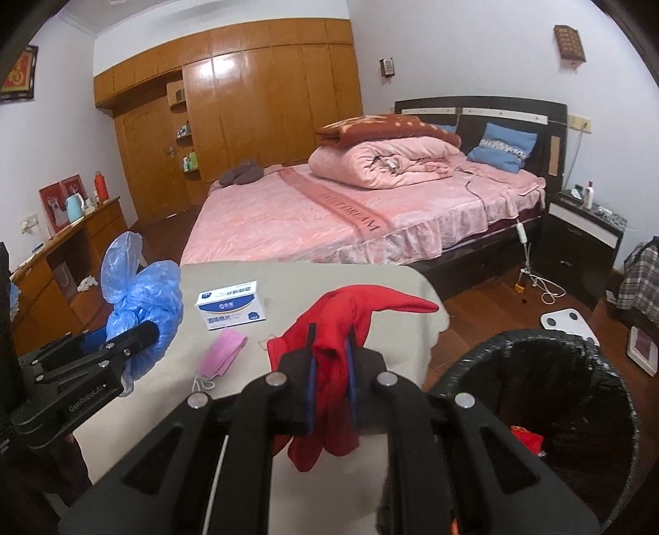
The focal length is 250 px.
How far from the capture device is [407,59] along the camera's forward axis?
1839mm

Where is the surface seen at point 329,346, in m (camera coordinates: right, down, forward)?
(-0.001, 0.031, 0.100)

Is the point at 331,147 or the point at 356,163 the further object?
the point at 331,147

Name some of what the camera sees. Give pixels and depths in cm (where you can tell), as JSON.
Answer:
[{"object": "pink face mask", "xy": [221, 357], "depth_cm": 30.6}, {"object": "desk", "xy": [62, 262]}, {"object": "wooden wardrobe", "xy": [255, 103], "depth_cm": 252.3}, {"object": "pink bed", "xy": [350, 206], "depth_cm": 95.3}, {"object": "white scale", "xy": [565, 320]}, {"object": "table", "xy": [288, 280], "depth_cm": 46.6}]

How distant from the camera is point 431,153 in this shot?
3.652 feet

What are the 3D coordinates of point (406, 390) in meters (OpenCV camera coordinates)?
(0.024, 0.038, 0.071)

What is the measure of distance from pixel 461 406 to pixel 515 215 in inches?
53.17

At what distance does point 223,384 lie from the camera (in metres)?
0.285

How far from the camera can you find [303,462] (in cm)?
10.1

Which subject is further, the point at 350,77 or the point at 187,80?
the point at 350,77

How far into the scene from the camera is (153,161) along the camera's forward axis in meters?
2.729

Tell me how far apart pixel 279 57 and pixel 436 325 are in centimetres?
344.4

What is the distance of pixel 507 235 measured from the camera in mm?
1031

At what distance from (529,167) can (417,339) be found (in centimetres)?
158.1

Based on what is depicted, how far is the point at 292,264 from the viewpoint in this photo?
0.514m

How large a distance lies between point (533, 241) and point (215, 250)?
1560mm

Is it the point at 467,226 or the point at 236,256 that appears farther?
the point at 467,226

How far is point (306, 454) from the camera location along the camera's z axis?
0.331 feet
